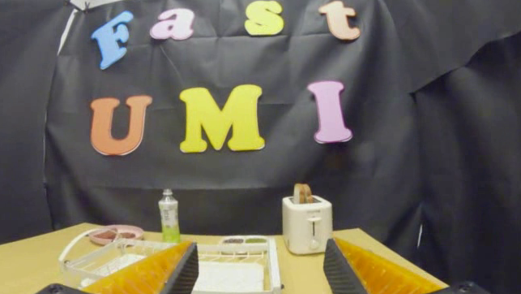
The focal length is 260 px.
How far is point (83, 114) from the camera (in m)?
1.009
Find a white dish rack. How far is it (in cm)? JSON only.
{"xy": [233, 274], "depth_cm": 51.9}
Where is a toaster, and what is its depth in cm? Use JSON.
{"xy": [305, 224], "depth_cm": 66.2}
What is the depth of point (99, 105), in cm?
102.7
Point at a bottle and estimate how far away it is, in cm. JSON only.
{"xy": [168, 217], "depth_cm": 72.7}
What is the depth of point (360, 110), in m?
1.094
